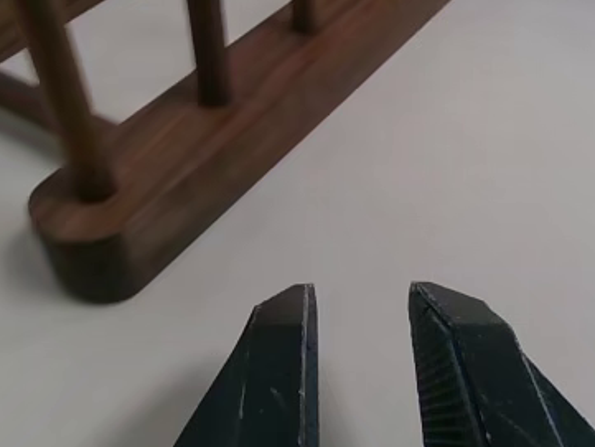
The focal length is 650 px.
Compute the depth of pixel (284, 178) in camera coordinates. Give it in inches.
6.2 in
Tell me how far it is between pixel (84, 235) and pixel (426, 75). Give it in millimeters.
108 mm
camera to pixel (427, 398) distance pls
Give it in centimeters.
8.5 cm
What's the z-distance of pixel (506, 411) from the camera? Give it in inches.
2.6 in
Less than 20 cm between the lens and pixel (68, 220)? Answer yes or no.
Yes
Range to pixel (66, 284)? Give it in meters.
0.131 m
